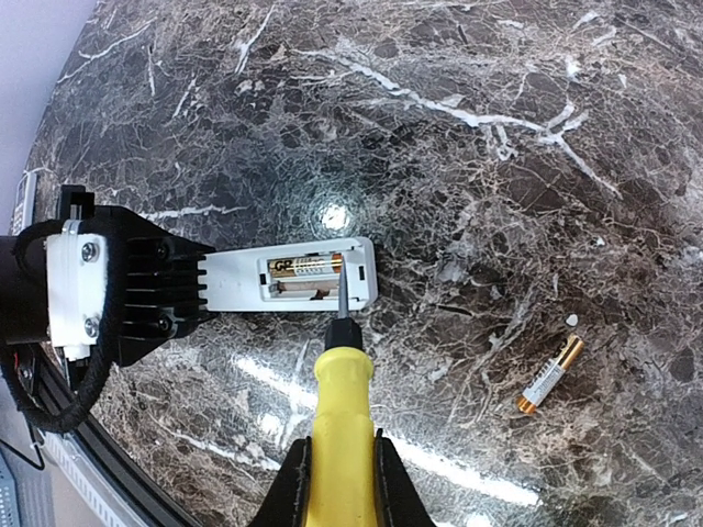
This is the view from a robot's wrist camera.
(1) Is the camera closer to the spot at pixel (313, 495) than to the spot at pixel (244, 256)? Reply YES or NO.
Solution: YES
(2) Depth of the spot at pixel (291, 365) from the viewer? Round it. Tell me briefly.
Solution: Maybe 0.21 m.
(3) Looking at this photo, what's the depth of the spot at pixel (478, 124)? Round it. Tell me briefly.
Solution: The depth is 0.18 m.
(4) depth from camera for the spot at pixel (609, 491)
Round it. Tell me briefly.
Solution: 0.13 m, roughly.
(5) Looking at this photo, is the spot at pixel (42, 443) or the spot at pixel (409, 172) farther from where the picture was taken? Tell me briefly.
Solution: The spot at pixel (42, 443), by depth.
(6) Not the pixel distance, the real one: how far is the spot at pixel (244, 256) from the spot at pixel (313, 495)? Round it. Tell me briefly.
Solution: Straight line: 0.16 m.
